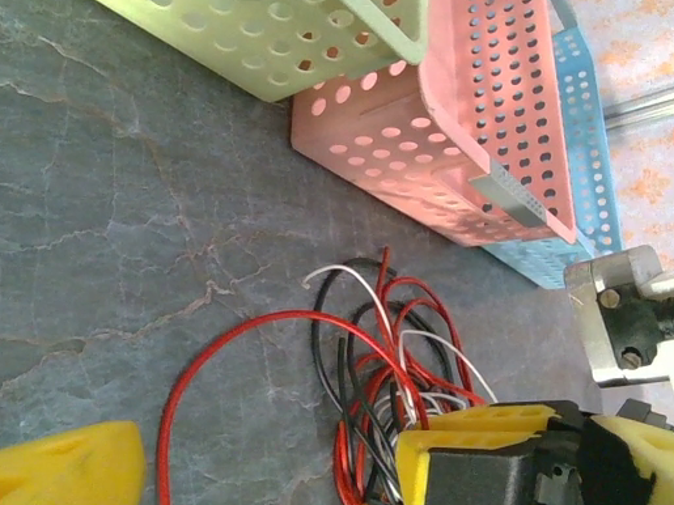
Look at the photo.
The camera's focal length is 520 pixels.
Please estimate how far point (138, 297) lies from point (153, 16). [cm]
10.3
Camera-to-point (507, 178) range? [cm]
25.9
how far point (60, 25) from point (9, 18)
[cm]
1.6
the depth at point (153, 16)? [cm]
19.0
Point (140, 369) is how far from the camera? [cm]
17.8
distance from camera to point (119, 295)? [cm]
17.7
